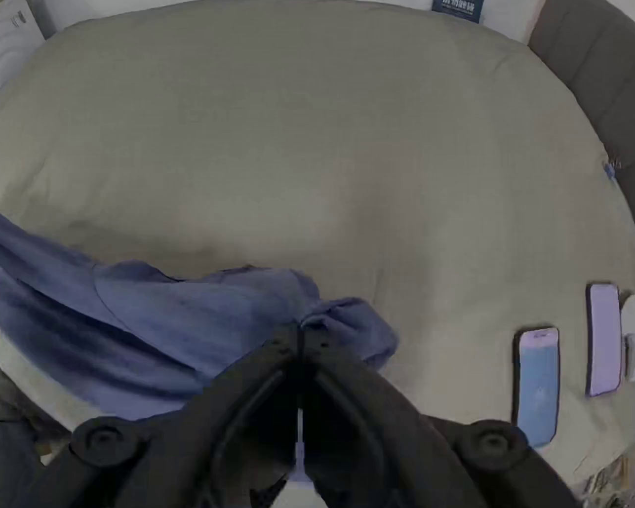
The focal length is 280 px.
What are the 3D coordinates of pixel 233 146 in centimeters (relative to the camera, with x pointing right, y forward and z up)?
(-11.9, 36.2, 14.9)

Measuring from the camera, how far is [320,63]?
1.475 feet

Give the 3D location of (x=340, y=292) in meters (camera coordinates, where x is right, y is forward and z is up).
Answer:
(0.024, 0.293, -0.041)

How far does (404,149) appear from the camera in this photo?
0.365 meters

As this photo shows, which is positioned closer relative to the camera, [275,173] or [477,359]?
[477,359]

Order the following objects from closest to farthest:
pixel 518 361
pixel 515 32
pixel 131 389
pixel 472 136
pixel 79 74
1. pixel 131 389
2. pixel 518 361
3. pixel 472 136
4. pixel 79 74
5. pixel 515 32

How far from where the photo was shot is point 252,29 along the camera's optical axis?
517mm

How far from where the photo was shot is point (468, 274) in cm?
30.0

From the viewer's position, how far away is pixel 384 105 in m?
0.401

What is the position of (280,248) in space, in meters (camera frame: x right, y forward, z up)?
(-0.041, 0.309, 0.006)

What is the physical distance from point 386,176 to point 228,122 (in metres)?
0.252

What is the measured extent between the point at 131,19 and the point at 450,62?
1082 mm

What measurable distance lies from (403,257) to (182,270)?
248 mm

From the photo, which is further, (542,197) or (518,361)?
(542,197)

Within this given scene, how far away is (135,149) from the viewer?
0.361 m

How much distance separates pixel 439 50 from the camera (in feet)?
1.610

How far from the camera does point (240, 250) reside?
30.6cm

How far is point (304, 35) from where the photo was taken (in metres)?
0.502

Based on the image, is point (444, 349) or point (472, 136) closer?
point (444, 349)

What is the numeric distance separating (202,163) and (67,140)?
339 mm

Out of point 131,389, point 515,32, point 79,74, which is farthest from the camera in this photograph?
point 515,32

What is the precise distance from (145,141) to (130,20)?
79.1 cm

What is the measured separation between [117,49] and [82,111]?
0.306 m
